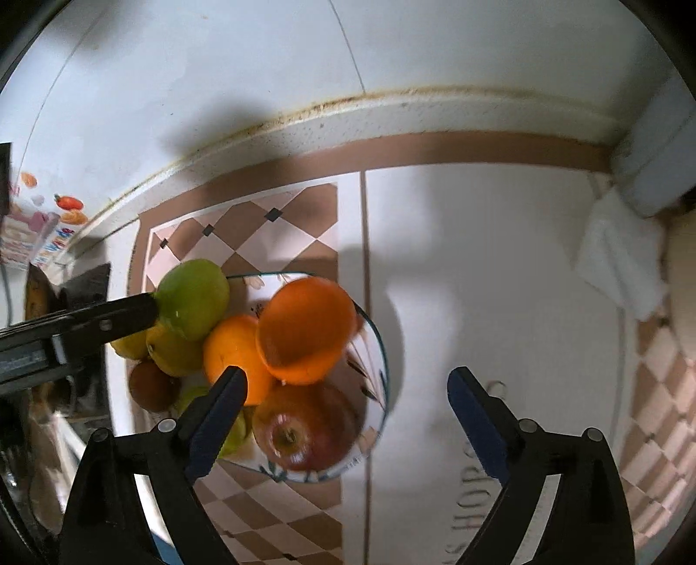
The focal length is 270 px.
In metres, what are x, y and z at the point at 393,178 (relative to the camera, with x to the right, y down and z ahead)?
(0.038, -0.097, 0.207)

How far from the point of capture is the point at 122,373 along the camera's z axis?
27.7 centimetres

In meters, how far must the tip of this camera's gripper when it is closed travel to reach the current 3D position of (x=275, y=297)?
0.054

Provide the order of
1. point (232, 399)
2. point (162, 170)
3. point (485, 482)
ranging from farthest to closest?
point (162, 170) → point (485, 482) → point (232, 399)

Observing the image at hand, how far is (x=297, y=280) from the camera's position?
144 mm

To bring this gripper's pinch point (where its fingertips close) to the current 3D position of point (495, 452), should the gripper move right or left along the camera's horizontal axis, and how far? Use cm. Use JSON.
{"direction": "right", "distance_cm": 4.4}

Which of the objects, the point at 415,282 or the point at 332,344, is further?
the point at 415,282

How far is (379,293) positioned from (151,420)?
12.80 inches

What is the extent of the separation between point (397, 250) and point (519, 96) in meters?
0.179

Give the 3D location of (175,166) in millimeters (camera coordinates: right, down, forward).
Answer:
(-193, -145, 232)

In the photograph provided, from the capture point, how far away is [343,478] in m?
0.184

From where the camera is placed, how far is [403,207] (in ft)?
0.662

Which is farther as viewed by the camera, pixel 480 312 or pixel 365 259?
pixel 365 259

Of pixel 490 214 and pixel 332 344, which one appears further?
pixel 490 214

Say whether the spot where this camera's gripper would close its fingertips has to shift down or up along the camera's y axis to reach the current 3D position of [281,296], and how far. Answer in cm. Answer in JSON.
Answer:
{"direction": "up", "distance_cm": 3.6}

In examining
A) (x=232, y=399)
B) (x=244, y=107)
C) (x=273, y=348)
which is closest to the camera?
(x=232, y=399)

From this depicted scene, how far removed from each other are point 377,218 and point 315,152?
0.096 m

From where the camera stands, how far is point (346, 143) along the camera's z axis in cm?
22.2

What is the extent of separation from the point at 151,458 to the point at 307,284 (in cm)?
10.9

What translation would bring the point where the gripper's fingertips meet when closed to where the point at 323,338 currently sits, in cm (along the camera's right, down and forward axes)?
(-1.3, -1.5, 0.3)

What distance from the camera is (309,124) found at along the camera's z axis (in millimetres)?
195

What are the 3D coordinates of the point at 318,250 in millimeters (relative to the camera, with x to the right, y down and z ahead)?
(-23, -37, 216)

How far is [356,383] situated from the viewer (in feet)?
0.591

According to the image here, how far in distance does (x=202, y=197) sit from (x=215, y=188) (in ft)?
0.070

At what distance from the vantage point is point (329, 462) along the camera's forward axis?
0.449 feet

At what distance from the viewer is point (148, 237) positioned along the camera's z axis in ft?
0.947

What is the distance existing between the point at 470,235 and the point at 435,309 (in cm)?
6.3
